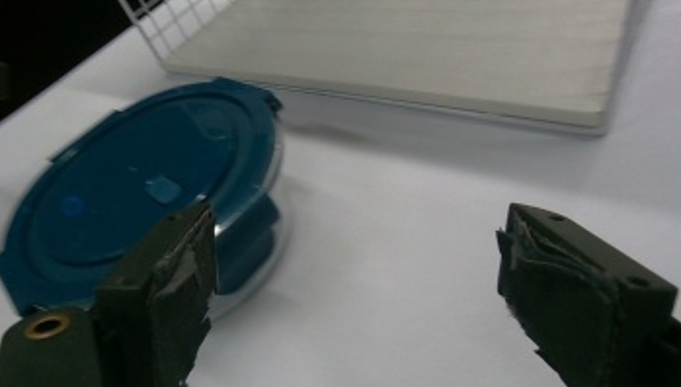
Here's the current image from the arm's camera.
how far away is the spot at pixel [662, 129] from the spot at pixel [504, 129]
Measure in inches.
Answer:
3.0 in.
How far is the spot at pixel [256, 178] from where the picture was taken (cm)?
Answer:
17.9 cm.
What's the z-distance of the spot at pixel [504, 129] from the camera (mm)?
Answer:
254 mm.
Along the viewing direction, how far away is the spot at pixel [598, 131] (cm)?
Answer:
23.1 cm.
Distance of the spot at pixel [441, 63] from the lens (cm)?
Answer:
29.2 cm.
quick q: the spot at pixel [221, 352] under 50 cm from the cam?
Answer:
Yes.
